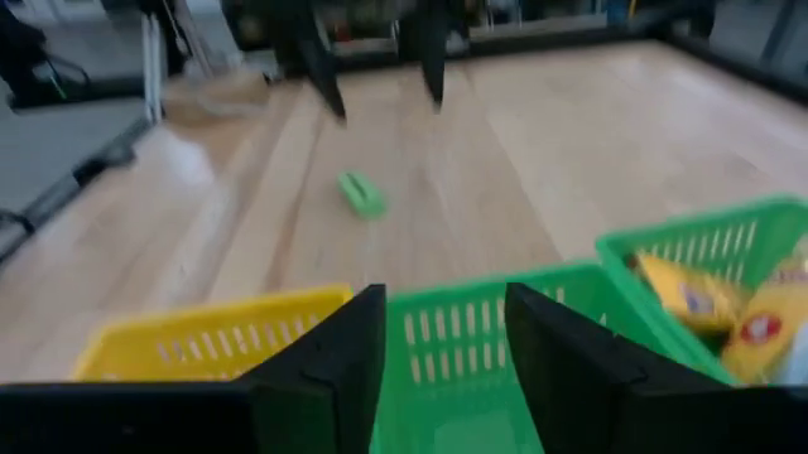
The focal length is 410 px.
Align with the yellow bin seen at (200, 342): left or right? left
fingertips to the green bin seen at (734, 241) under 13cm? no
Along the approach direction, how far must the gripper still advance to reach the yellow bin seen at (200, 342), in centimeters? 5.7cm
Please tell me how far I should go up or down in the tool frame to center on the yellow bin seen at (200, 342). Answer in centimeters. down 5.6cm
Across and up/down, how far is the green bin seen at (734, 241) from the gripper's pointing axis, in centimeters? right 15.7cm and down 2.3cm
